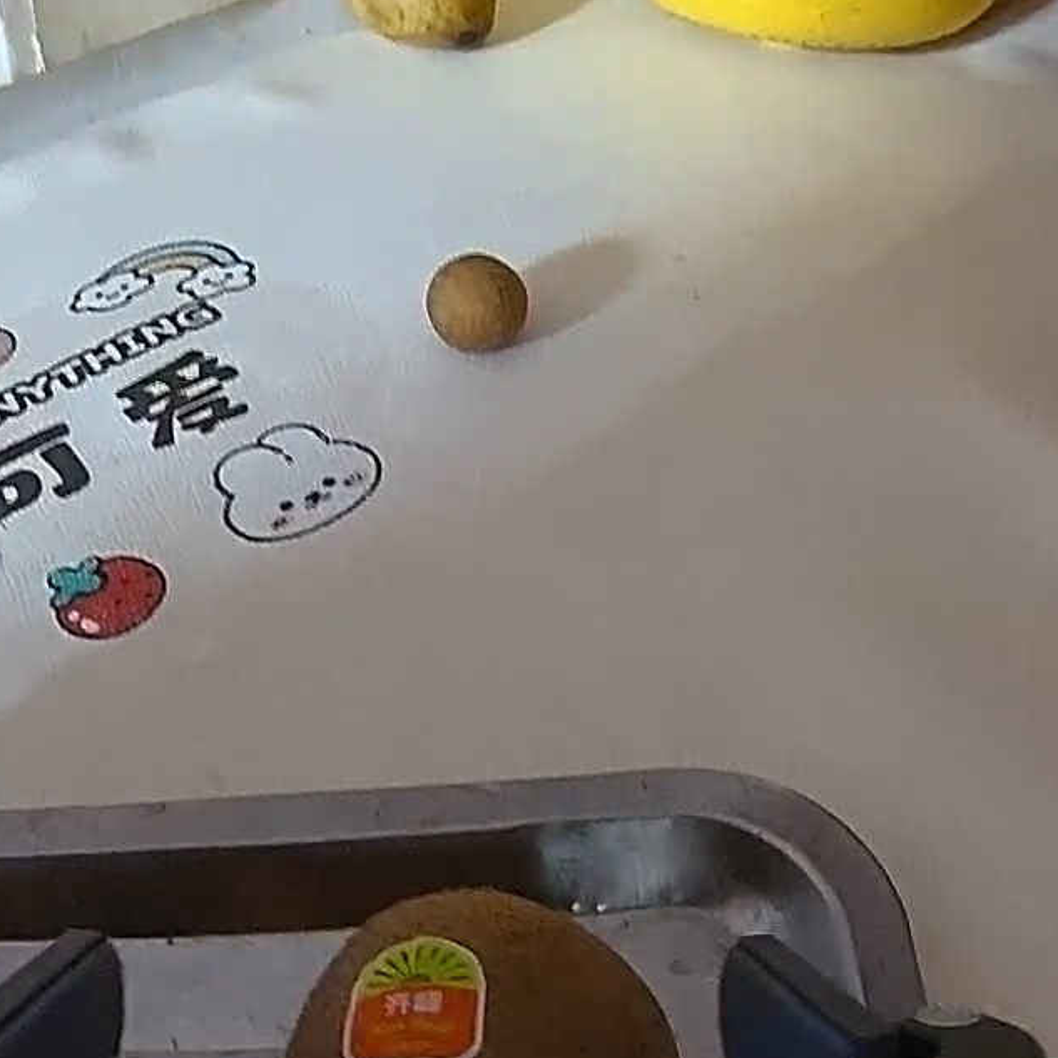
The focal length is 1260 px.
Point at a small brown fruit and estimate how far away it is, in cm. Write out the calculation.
Location: (475, 301)
Edges: (427, 302), (529, 302)
Span in pixels = 529 - 427 = 102 px
Actual span: about 2.7 cm
Depth = focal length * actual span / span in pixels = 1260 * 2.7 / 102 = 33.4 cm
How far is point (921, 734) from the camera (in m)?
0.235
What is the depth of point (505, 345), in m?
0.329
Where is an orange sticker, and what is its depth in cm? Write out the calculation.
Location: (420, 1003)
Edges: (348, 1003), (483, 1003)
Span in pixels = 483 - 348 = 135 px
Actual span: about 1.8 cm
Depth = focal length * actual span / span in pixels = 1260 * 1.8 / 135 = 16.8 cm
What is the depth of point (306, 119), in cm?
44.3
